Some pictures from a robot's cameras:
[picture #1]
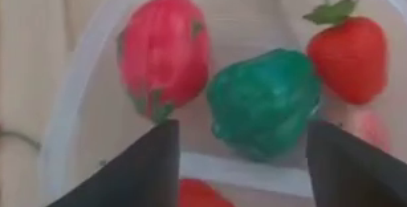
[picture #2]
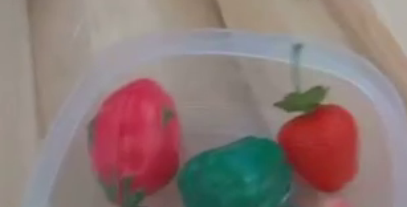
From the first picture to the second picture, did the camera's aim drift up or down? up
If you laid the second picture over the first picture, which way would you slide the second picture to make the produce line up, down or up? up
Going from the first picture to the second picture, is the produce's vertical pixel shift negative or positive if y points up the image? negative
